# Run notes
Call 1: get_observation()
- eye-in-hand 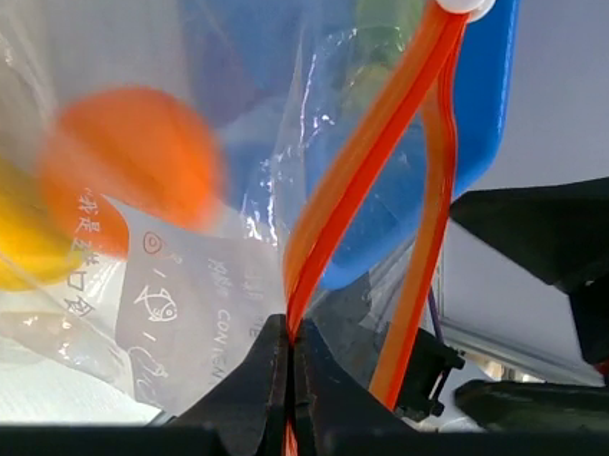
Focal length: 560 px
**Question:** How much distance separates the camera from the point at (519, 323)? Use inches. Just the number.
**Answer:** 33.0

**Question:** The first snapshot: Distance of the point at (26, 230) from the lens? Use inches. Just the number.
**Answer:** 10.8

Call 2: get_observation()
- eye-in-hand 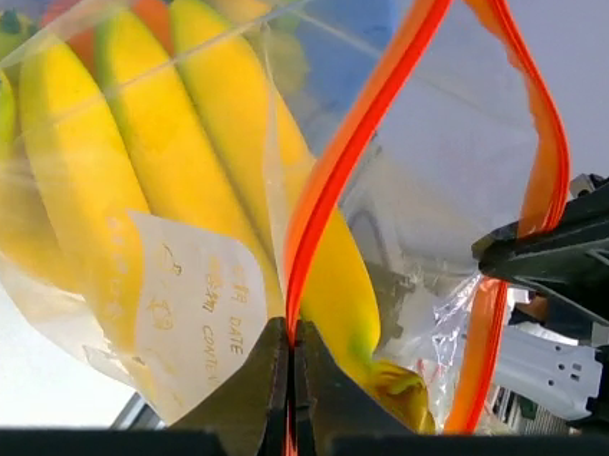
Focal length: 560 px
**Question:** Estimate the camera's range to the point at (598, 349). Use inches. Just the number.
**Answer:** 20.5

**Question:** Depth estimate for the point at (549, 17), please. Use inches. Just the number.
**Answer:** 23.1

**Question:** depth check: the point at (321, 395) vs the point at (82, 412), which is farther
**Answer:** point at (82, 412)

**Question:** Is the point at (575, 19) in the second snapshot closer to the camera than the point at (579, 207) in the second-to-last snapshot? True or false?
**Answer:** False.

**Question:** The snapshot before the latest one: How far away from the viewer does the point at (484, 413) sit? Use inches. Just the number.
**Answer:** 6.5

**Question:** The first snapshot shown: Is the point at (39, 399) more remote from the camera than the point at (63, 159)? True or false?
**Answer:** True.

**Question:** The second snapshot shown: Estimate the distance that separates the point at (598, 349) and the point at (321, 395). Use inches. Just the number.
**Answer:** 20.4

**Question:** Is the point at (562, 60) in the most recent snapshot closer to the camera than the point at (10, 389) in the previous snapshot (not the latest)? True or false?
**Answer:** False.

